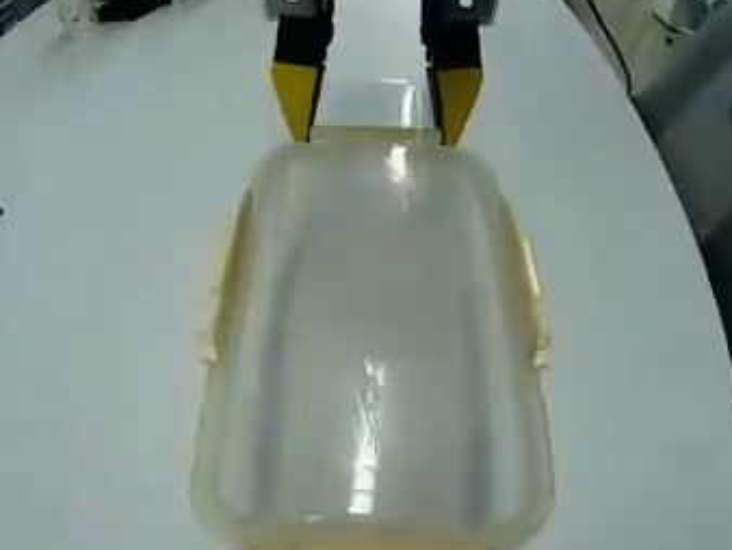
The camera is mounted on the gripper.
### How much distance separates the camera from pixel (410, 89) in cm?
38.0

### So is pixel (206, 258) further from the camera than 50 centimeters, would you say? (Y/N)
N

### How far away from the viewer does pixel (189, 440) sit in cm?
20.7

